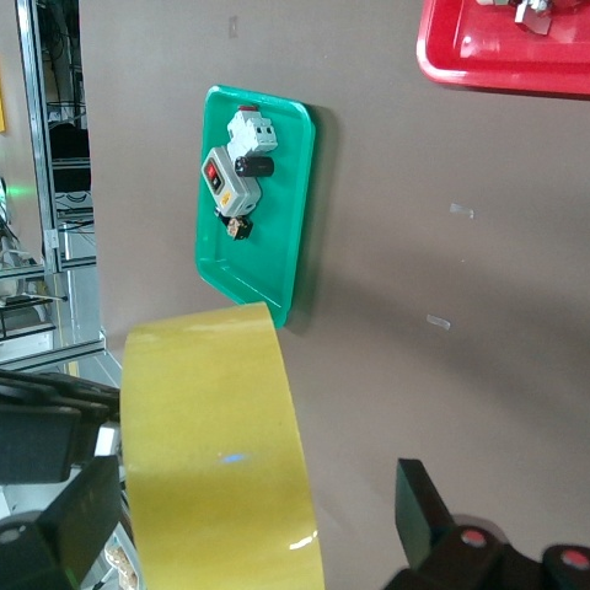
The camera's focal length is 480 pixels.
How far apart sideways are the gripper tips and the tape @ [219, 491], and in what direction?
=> left by 13 millimeters
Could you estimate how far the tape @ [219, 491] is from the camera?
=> 150 millimeters
